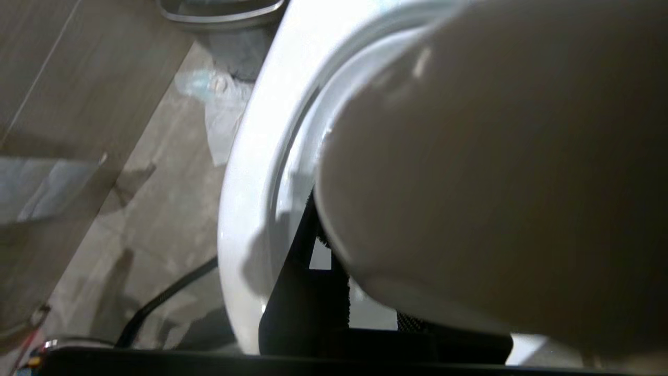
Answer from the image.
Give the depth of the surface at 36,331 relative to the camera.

It's roughly 28.9in from the lens.

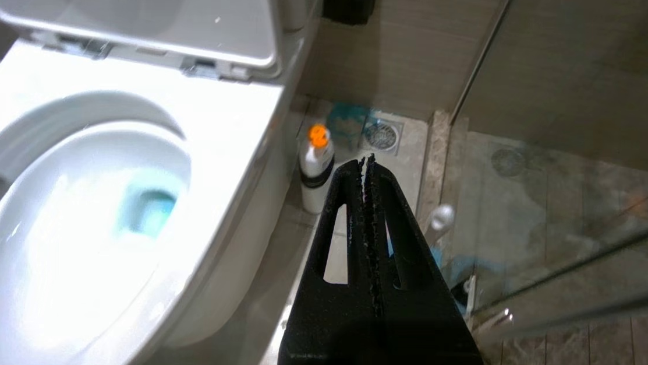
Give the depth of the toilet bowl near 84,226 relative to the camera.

It's roughly 22.7in from the lens.

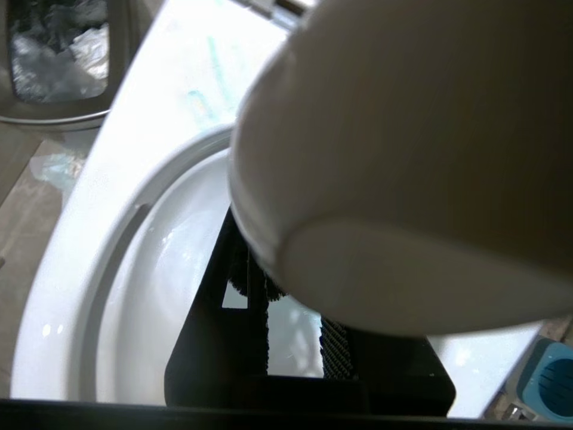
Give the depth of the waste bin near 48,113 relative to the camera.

It's roughly 16.3in from the lens.

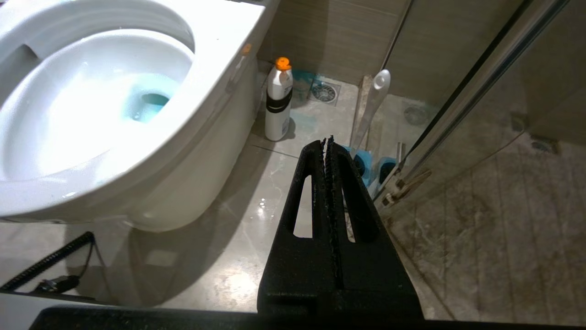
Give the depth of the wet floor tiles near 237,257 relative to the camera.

It's roughly 28.0in from the lens.

